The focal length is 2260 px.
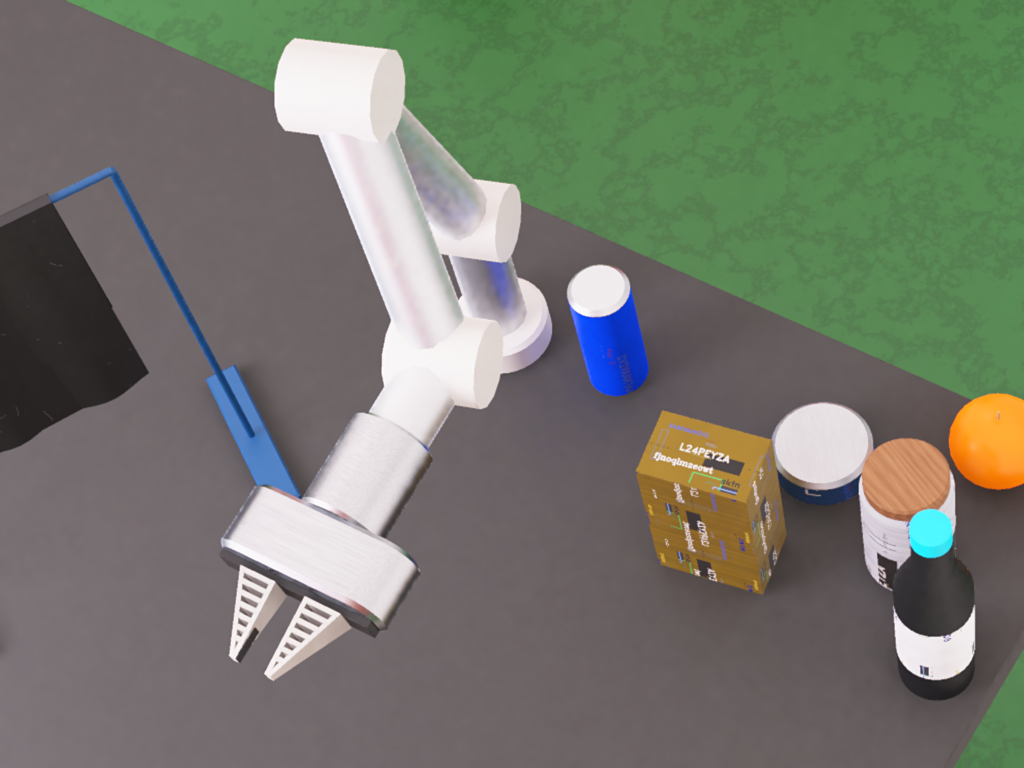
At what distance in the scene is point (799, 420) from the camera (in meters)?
1.896

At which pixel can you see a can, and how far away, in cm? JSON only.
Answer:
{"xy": [821, 452], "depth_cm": 187.6}

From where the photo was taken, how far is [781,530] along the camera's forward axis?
185.8 centimetres

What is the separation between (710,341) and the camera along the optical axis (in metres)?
1.996

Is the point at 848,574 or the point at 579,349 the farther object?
the point at 579,349

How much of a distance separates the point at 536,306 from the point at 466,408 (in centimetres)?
11.0

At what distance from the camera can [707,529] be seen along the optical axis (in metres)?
1.792

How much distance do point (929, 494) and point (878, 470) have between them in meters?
0.044

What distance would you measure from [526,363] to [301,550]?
0.465m

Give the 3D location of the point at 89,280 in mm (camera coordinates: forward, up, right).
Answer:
(1760, 81, -329)

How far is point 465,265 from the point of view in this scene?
1905 mm

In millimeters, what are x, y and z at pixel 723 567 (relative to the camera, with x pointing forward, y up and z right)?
(1840, -150, 172)

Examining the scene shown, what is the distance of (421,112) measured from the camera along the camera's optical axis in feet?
9.796

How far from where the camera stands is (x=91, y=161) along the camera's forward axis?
223.5 cm

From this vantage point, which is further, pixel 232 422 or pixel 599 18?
pixel 599 18

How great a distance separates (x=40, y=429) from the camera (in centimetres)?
186.2

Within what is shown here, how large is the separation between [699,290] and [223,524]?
1.548ft

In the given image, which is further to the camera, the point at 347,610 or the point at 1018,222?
the point at 1018,222

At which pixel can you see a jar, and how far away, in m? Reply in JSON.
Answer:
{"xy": [898, 497], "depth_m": 1.727}
